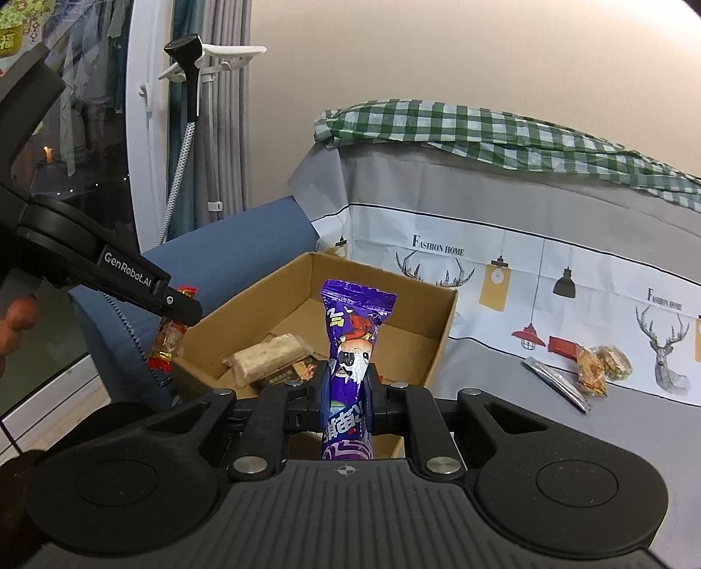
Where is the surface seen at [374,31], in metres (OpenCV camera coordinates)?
(0.080, -0.788, 0.754)

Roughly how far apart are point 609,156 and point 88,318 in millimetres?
1037

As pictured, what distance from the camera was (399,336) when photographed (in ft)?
1.81

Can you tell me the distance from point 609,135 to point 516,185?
1.213 ft

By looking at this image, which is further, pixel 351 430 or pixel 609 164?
pixel 609 164

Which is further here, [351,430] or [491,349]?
[491,349]

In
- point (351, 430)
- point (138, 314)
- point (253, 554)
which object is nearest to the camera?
point (253, 554)

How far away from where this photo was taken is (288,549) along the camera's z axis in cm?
3.6

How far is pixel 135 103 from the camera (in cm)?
83.1

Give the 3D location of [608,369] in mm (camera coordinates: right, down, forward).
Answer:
(498, 147, 469)

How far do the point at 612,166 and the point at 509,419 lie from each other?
0.80 m

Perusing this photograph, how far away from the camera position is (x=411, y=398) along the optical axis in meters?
0.09

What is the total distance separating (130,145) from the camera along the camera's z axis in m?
0.90

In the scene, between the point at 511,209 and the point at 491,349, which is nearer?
the point at 491,349

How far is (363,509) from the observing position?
0.04 m

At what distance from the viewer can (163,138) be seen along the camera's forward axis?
0.94 metres

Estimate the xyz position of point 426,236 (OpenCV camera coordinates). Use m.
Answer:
(0.183, -0.133, 0.746)

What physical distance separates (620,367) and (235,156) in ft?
4.13

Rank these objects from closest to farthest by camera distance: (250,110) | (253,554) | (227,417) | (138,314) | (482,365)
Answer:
(253,554), (227,417), (138,314), (482,365), (250,110)

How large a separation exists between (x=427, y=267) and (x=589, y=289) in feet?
1.27

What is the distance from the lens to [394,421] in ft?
0.30

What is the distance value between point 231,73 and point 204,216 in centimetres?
51.0

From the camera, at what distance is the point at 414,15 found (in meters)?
0.69
